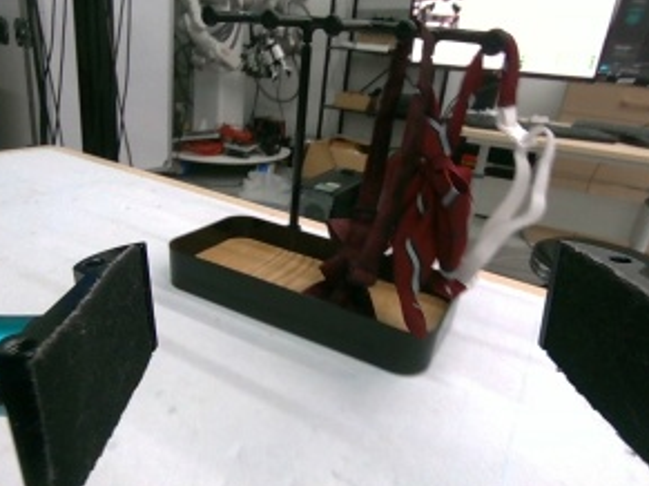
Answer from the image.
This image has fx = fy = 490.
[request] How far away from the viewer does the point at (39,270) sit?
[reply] About 0.34 metres.
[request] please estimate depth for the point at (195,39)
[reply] About 2.66 metres.
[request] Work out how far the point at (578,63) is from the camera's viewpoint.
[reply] About 1.56 metres.
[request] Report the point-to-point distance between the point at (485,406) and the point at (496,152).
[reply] About 1.70 metres.
